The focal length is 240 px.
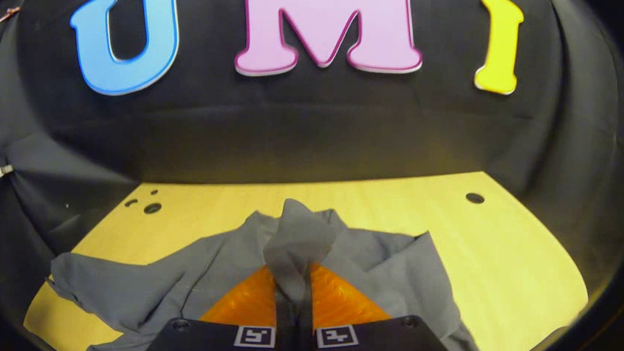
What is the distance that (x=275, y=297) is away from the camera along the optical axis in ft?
0.340

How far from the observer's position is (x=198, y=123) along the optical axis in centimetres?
45.0

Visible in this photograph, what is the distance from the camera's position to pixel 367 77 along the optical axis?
0.406m

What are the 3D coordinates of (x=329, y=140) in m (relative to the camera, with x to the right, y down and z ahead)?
(0.039, -0.086, 0.507)

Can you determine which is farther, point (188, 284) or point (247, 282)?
point (188, 284)

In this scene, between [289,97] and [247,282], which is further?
[289,97]

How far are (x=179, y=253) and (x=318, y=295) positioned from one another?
0.386 m

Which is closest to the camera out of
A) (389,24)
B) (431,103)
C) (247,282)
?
(247,282)

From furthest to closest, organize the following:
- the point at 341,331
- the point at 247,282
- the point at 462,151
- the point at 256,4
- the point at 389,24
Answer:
the point at 462,151 → the point at 389,24 → the point at 256,4 → the point at 247,282 → the point at 341,331

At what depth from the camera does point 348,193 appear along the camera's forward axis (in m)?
0.560

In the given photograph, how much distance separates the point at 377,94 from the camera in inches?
17.00

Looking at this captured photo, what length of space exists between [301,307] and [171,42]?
0.479 meters

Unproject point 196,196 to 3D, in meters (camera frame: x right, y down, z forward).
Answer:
(-0.303, 0.066, 0.569)

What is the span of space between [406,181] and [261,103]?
1.382ft

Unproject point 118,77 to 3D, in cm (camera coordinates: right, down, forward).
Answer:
(-39.4, -22.3, 32.4)

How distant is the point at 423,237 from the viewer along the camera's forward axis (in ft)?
1.189

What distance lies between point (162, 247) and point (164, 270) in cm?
9.5

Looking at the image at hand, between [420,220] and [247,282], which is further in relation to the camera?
[420,220]

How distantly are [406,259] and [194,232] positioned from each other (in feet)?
1.357

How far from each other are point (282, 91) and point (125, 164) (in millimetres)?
504

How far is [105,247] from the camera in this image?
0.372 metres

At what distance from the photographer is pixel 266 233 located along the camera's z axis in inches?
17.17

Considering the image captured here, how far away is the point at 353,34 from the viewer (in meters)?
0.346
